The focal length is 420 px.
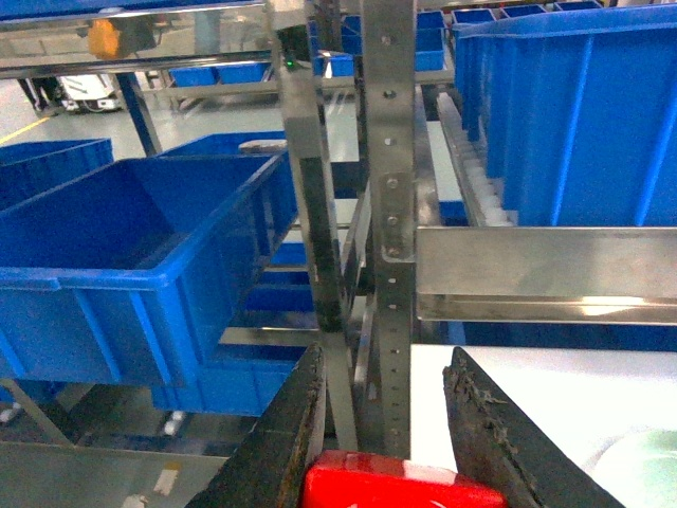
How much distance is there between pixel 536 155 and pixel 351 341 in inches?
16.45

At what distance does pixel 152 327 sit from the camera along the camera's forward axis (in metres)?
0.465

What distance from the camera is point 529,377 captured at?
45.0 cm

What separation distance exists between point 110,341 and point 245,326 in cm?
21.4

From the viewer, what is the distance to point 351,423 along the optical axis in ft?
2.495

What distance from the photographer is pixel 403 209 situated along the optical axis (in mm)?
507

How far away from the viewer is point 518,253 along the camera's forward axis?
35.9 centimetres

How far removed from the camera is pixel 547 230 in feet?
1.130

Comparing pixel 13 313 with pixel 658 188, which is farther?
pixel 13 313

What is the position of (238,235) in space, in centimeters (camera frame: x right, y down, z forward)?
(-16.9, -4.1, 64.8)

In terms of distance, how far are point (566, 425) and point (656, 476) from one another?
7.4 cm

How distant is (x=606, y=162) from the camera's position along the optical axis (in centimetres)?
31.9

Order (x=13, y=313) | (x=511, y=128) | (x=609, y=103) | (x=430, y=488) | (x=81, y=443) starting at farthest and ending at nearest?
(x=81, y=443)
(x=13, y=313)
(x=511, y=128)
(x=609, y=103)
(x=430, y=488)

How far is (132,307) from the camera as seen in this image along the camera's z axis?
441 mm

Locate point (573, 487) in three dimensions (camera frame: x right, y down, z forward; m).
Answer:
(0.033, 0.033, 0.062)

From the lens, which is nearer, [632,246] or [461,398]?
[461,398]

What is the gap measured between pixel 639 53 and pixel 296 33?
0.907 feet
